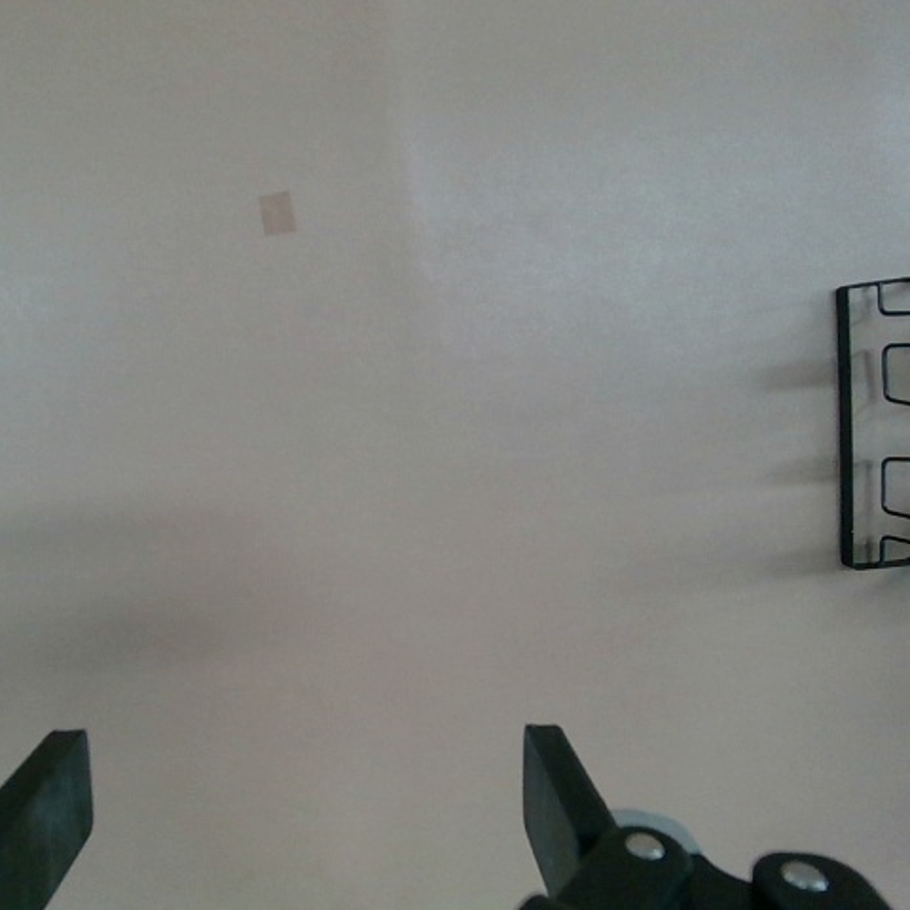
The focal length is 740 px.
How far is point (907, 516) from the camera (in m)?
0.586
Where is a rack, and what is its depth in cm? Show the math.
Position in the image: (901, 321)
Edges: (896, 279), (896, 565)
Apparent span = 565 - 279 = 286 px
True span ≈ 22.9 cm
Distance from the camera = focal length × true span / apparent span = 740 × 22.9 / 286 = 59.3 cm
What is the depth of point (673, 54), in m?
0.542
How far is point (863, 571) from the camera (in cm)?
59.7
